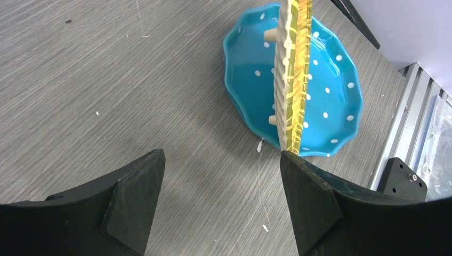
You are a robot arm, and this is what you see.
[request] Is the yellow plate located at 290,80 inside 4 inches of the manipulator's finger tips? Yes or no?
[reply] yes
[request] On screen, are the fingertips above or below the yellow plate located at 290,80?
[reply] below
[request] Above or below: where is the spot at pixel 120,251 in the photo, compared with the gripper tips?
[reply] below
